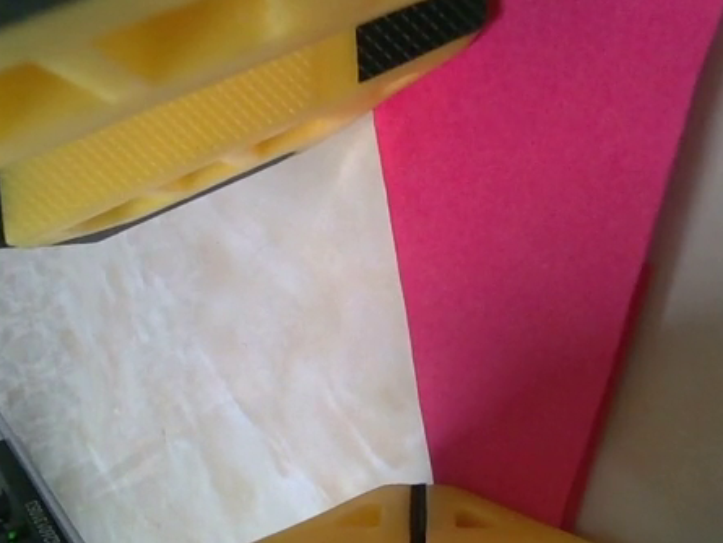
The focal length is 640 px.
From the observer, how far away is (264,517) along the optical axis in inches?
5.63

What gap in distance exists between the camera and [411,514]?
79 millimetres

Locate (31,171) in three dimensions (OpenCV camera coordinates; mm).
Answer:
(-36, -11, 74)

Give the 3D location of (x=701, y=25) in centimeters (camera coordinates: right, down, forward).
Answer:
(3.0, -2.2, 5.3)

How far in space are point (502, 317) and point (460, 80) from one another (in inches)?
1.14

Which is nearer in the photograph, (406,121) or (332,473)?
(406,121)

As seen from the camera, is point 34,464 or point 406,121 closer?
point 406,121

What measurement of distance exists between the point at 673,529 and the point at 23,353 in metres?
0.31

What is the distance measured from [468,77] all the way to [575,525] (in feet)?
0.18

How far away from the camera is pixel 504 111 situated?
0.234 ft

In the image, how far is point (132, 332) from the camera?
187 mm

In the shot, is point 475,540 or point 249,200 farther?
point 249,200

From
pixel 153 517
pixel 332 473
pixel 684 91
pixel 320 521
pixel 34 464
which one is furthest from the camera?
pixel 34 464

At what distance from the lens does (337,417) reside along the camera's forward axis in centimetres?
11.2

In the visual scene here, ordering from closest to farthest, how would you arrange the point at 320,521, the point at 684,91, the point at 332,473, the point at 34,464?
1. the point at 684,91
2. the point at 320,521
3. the point at 332,473
4. the point at 34,464

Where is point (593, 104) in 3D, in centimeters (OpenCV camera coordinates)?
(2.3, -1.7, 6.2)

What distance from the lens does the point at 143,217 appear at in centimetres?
9.4

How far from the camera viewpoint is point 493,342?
78mm

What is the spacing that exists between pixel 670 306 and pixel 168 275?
125 millimetres

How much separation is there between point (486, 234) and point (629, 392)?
0.080 feet

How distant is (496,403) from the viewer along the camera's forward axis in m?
0.08

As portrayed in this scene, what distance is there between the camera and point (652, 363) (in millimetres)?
64

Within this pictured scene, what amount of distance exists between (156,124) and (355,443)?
0.06m
